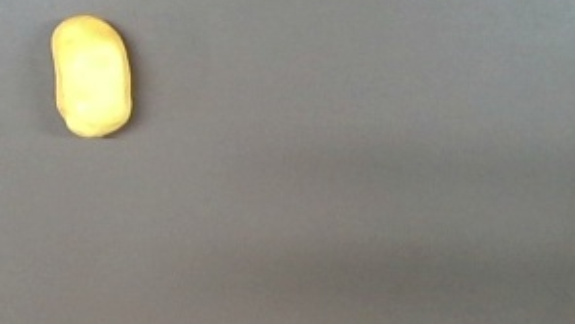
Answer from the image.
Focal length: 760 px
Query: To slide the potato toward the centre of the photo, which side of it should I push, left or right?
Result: left
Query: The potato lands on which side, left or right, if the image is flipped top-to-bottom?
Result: left
